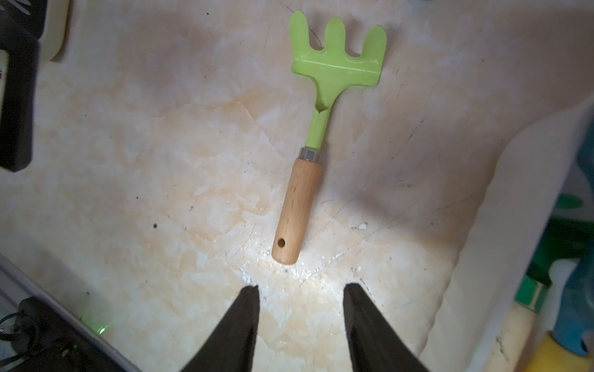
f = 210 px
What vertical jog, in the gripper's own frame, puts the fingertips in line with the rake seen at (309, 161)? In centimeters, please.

2.9 cm up

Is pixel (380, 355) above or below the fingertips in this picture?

Below

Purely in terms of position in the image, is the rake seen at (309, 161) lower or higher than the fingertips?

Higher

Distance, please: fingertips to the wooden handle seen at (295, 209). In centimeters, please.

7.4 cm

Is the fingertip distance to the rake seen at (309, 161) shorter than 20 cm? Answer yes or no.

Yes

